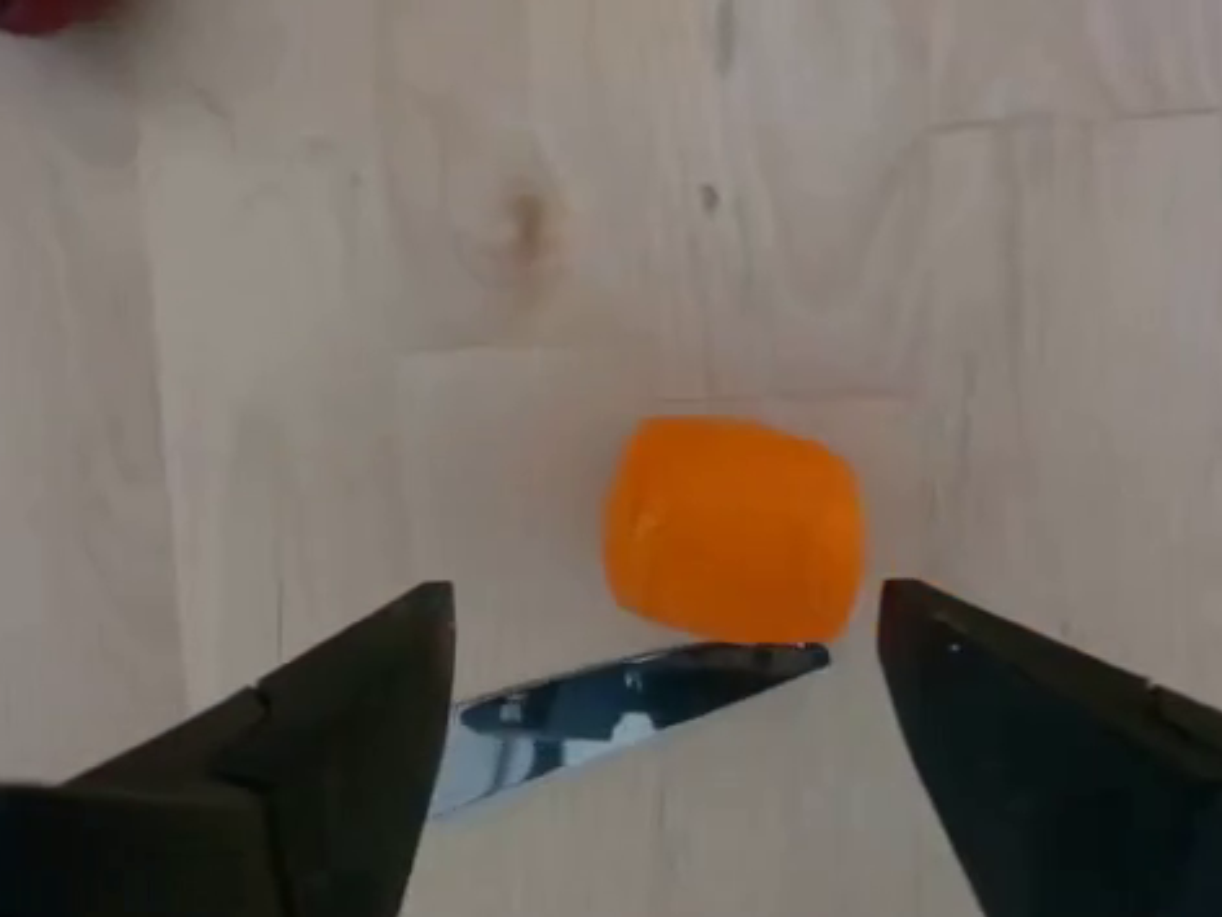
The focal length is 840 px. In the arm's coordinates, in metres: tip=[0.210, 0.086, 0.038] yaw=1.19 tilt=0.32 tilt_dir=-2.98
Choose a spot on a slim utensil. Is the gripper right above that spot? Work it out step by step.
Slim utensil: pixel (633, 700)
Where the gripper would land: (669, 593)
Error right in the image ≈ -0.008 m
Error up in the image ≈ -0.029 m
Image right, in the arm's axes = (cos(yaw), sin(yaw)) = (cos(1.19), sin(1.19)) = (0.372, 0.928)
Image up, in the arm's axes = (-sin(yaw), cos(yaw)) = (-0.928, 0.372)
Move = error right · image right + error up · image up = -0.008 · (0.372, 0.928) + (-0.029) · (-0.928, 0.372) = (0.024, -0.018) m
New position = tip + move = (0.210, 0.086) + (0.024, -0.018) = (0.234, 0.068) m
Length of the move = √(0.024² + (-0.018)²) = 0.030 m
Lined up (within 0.02 m)? 0.030 ≥ 0.02, so no
